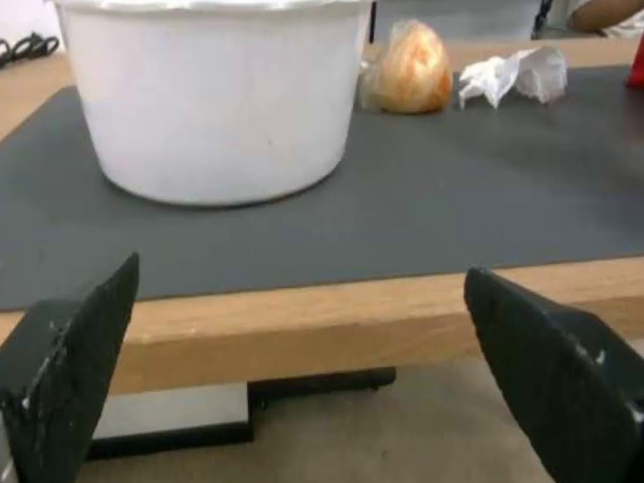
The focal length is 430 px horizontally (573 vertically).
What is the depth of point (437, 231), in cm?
24.1
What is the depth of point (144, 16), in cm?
20.3
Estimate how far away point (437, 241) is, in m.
0.235
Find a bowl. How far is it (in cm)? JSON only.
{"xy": [217, 89], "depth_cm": 22.0}
